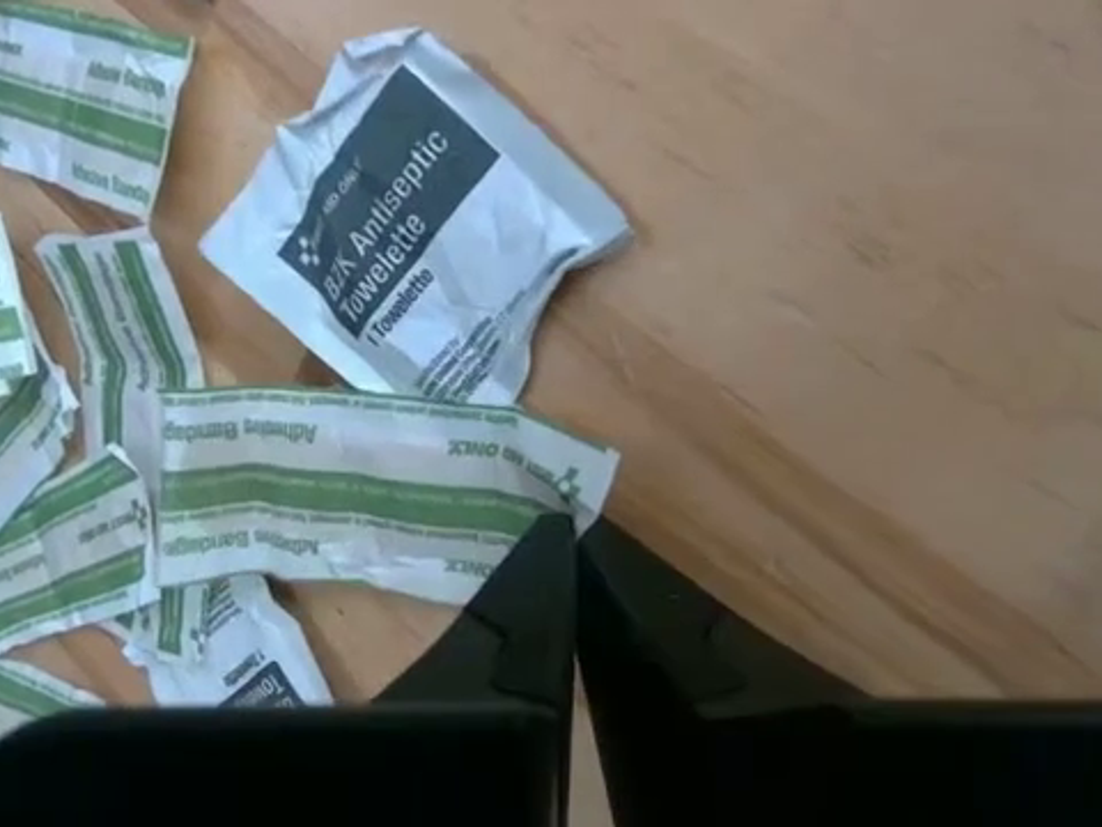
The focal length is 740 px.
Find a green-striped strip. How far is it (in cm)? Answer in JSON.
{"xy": [347, 492], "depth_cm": 12.7}
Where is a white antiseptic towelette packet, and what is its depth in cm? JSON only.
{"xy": [421, 212], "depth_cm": 11.2}
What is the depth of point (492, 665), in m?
0.063
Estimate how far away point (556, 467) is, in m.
0.108
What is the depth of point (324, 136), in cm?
11.9
